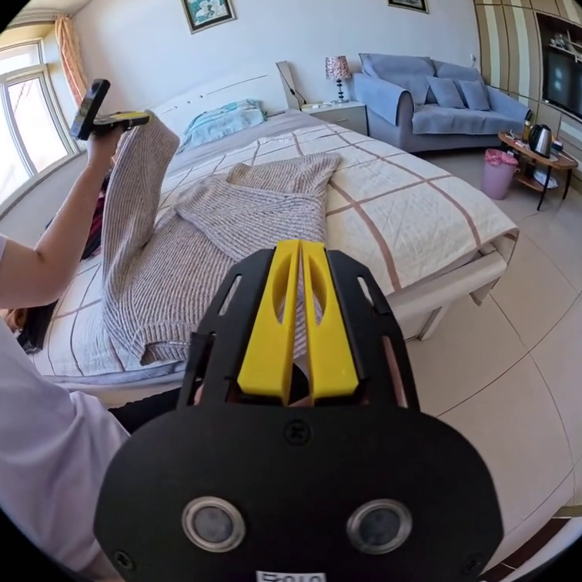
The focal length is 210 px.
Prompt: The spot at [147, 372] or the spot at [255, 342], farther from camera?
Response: spot at [147, 372]

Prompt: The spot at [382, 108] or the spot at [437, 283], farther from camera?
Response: spot at [382, 108]

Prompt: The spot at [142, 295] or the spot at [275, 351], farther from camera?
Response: spot at [142, 295]

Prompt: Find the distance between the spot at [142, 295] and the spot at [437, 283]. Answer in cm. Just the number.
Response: 58.6

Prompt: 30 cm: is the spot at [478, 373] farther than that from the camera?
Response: Yes

